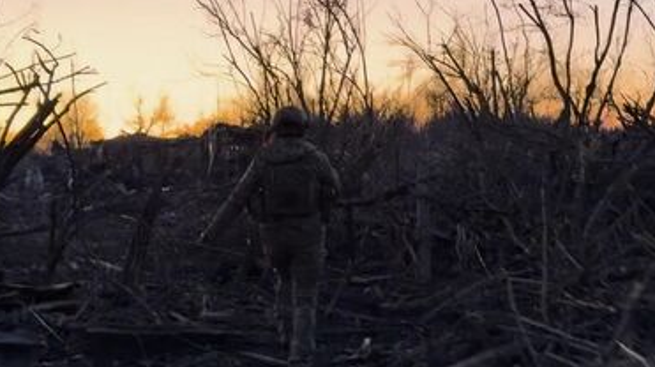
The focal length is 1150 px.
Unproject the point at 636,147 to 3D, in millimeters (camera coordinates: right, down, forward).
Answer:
(3444, -404, 12875)

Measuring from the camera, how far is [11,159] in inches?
368

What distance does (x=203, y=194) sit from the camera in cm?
1629

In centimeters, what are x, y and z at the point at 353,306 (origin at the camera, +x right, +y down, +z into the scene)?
(27, 124, 1167)

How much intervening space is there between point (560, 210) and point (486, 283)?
7.85 feet

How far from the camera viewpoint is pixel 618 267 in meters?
8.09

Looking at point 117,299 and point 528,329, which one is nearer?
point 528,329

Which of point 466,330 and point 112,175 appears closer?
point 466,330

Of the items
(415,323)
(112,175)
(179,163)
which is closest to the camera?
(415,323)

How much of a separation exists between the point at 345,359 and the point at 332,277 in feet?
13.8

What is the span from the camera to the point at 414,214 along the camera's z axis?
14016mm

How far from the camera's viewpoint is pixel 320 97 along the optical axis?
772 inches

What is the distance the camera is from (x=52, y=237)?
39.5 ft

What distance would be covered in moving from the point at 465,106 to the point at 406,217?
3.62 metres

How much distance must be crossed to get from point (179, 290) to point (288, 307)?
8.30 ft

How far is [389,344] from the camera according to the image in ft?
31.1

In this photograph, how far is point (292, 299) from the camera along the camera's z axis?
28.9 feet

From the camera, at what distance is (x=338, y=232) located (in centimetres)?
1422

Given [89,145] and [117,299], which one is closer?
[117,299]

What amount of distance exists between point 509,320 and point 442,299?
10.8ft

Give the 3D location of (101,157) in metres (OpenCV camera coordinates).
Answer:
(-6.13, -0.69, 31.13)

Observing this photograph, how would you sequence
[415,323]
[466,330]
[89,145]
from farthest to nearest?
[89,145] → [415,323] → [466,330]

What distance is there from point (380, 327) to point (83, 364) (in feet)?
9.38
